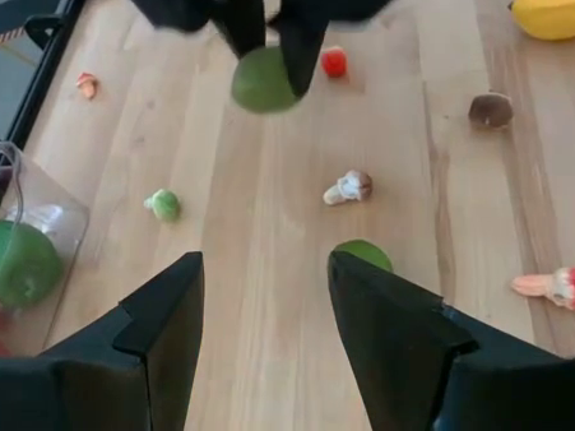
<question>how far to the green lime near 260,86 from the fingertips</question>
<answer>0.214 m</answer>
<question>The brown-capped toy mushroom near 490,110, relative to the gripper: left side or right side?</question>
<answer>right</answer>
<question>What vertical correction in the tool frame aligns the tool tip with the brown-capped toy mushroom near 490,110?</question>
<answer>0.019 m up</answer>
